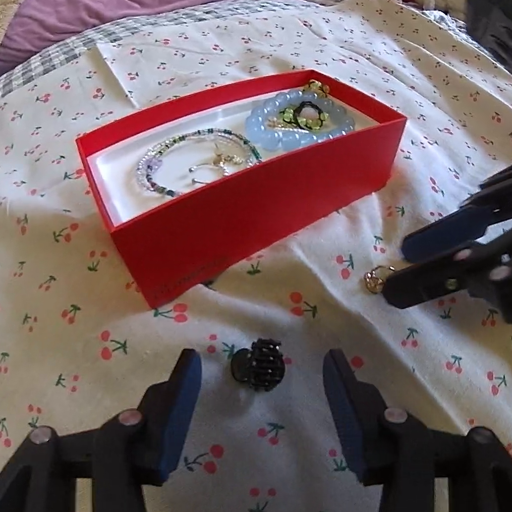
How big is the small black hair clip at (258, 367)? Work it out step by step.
True size: about 2.3 cm
Opposite edges: (258, 339), (258, 390)
Apparent size = 390 - 339 = 51 px
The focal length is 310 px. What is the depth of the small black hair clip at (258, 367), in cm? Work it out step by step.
Depth = focal length * true size / apparent size = 310 * 2.3 / 51 = 14.0 cm
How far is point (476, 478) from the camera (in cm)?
4.8
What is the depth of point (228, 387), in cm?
13.5
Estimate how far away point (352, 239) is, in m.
0.17
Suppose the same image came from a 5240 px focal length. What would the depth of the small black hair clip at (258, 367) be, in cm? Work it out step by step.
Depth = focal length * true size / apparent size = 5240 * 2.3 / 51 = 236.3 cm
